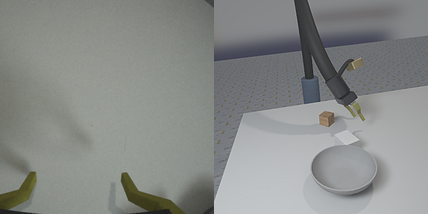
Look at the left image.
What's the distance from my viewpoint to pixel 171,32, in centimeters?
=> Roughly 30.4 centimeters.
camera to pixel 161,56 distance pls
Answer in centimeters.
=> I'd estimate 26.7 centimeters.
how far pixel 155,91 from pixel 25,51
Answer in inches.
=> That's roughly 6.5 inches.
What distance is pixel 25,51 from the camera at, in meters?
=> I'd say 0.173 meters.
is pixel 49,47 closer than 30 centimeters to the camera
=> Yep.
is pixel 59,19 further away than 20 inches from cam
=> Nope.
